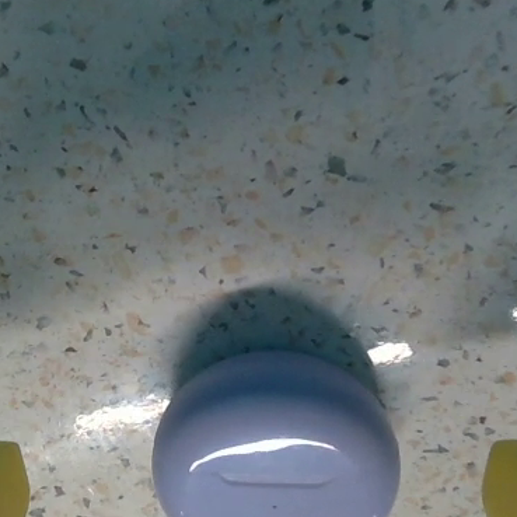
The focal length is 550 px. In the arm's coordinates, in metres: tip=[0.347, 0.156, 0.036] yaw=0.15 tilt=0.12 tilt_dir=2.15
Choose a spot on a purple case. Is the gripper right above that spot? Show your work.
Purple case: pixel (276, 477)
Going straight down, the gripper lands at: (255, 449)
Offset right in the picture ~ 0.003 m
Offset up in the picture ~ -0.006 m
Picture right, in the arm's axes = (cos(yaw), sin(yaw)) = (cos(0.15), sin(0.15)) = (0.989, 0.149)
Picture up, in the arm's axes = (-sin(yaw), cos(yaw)) = (-0.149, 0.989)
Move = offset right * picture right + offset up * picture up = 0.003 * (0.989, 0.149) + (-0.006) * (-0.149, 0.989) = (0.004, -0.005) m
Target = tip + move = (0.347, 0.156) + (0.004, -0.005) = (0.351, 0.151) m
Length of the move = sqrt(0.004**2 + (-0.005)**2) = 0.006 m
Lined up (within 0.02 m)? 0.006 < 0.02, so yes
